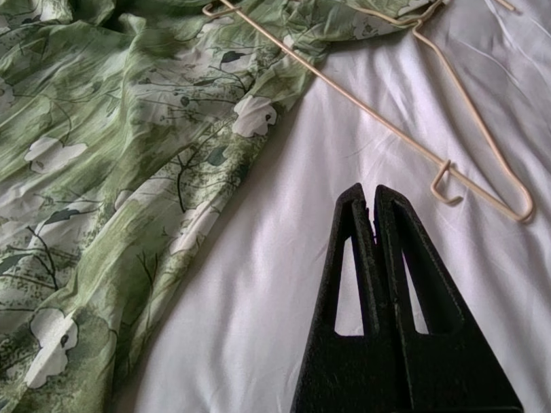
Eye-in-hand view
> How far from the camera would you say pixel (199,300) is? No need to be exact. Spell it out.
twenty-nine centimetres
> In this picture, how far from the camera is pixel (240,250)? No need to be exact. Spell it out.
thirty-one centimetres
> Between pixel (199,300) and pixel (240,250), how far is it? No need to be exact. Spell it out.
four centimetres
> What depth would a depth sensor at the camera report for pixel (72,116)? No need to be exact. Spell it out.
forty-one centimetres
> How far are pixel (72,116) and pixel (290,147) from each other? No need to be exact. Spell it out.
twenty centimetres
